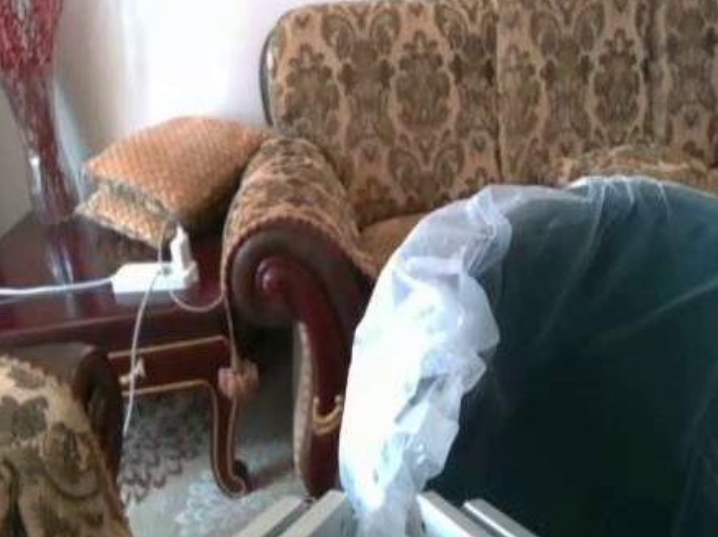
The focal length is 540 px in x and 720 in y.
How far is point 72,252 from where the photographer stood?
5.221ft

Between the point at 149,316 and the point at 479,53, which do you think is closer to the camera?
the point at 149,316

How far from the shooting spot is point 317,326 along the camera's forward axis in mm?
1282

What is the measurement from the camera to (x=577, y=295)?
8.79 inches

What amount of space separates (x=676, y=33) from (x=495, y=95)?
24.70 inches

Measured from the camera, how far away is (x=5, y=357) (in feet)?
2.598

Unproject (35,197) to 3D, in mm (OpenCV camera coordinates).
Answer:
(-1101, -181, 1777)

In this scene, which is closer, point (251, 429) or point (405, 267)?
point (405, 267)

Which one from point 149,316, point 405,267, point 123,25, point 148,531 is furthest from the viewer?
point 123,25

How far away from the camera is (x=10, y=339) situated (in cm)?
125.5

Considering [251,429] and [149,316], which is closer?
[149,316]

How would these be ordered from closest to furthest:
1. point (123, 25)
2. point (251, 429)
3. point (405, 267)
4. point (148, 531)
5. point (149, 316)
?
1. point (405, 267)
2. point (149, 316)
3. point (148, 531)
4. point (251, 429)
5. point (123, 25)

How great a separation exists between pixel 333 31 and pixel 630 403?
1.604m

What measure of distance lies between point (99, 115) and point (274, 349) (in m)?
1.122

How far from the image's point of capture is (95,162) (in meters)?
1.614

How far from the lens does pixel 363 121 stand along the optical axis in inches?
69.01

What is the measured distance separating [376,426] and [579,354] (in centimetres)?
11.5

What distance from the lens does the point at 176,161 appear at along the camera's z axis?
62.52 inches

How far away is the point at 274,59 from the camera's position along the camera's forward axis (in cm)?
172.1

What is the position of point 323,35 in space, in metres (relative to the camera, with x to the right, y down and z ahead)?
(-0.114, -0.552, 1.705)

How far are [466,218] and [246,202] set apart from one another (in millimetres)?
1203

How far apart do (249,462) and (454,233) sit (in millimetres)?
1531

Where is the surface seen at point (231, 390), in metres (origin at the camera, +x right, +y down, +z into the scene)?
(-0.316, 0.226, 1.293)
